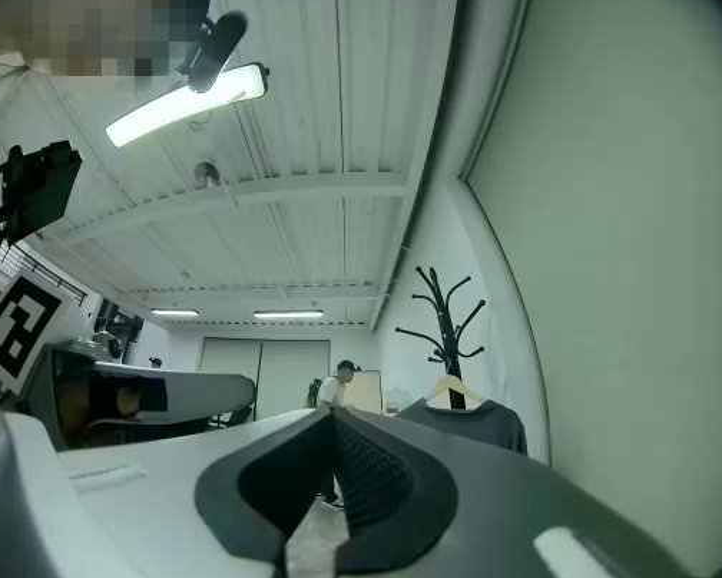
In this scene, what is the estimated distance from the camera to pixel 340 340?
4662mm

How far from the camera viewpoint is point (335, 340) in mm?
4667

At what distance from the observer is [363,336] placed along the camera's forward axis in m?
4.675

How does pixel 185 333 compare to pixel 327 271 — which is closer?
pixel 327 271

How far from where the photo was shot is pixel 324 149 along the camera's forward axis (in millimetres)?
1489

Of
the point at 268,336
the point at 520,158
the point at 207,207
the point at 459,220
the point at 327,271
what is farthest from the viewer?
the point at 268,336

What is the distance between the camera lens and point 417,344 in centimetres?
202.9

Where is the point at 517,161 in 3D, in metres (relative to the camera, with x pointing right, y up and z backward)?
(0.789, 0.641, -0.882)

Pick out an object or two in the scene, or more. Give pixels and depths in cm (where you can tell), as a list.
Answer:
- pale wooden hanger (450, 382)
- shirt (476, 426): 54.3 cm

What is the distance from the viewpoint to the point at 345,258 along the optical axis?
8.905 feet

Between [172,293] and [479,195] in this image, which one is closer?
[479,195]

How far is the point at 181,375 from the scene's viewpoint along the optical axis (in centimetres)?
9.3

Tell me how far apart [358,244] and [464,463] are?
2.507 m

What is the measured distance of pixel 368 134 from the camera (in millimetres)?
1404

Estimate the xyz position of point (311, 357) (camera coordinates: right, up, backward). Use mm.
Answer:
(-1110, -1558, -4640)

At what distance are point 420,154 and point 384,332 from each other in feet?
9.280

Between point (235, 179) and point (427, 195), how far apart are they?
1629 millimetres

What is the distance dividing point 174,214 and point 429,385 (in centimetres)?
280.8
